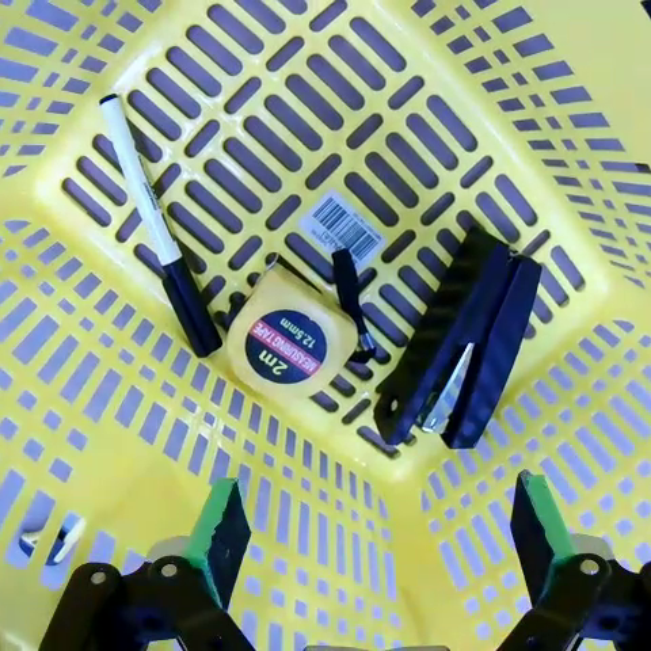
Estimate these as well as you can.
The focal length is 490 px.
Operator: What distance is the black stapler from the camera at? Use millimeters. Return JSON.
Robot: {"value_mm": 254}
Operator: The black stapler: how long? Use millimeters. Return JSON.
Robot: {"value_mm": 104}
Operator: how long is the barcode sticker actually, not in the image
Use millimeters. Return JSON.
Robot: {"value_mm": 39}
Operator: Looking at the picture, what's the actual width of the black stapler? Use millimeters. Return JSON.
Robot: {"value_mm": 55}
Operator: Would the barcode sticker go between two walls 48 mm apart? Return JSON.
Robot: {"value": true}
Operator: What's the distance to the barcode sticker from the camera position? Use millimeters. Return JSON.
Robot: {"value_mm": 238}
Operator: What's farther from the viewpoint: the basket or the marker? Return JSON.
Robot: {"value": "marker"}
